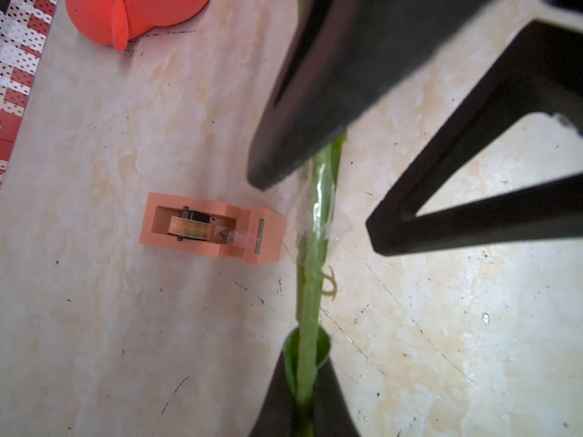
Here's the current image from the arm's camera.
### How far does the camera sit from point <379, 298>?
~21.9 centimeters

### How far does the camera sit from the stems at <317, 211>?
~6.8 centimeters

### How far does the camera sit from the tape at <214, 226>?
~20.6 centimeters

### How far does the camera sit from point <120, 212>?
~30.0 centimeters

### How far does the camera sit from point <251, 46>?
~28.0 centimeters

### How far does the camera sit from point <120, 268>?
~29.1 centimeters

